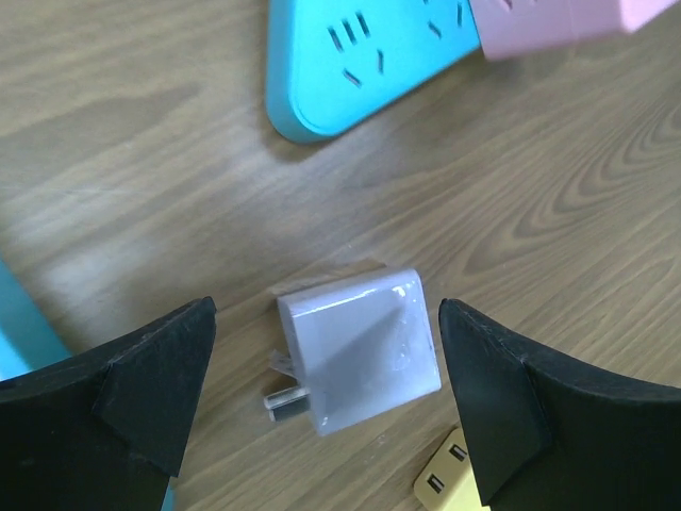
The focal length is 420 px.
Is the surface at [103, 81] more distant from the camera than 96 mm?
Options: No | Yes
Yes
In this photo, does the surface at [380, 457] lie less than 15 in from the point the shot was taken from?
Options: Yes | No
Yes
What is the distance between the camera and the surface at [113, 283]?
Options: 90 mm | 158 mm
158 mm
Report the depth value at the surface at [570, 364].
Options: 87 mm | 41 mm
87 mm
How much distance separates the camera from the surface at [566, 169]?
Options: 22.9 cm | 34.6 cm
22.9 cm
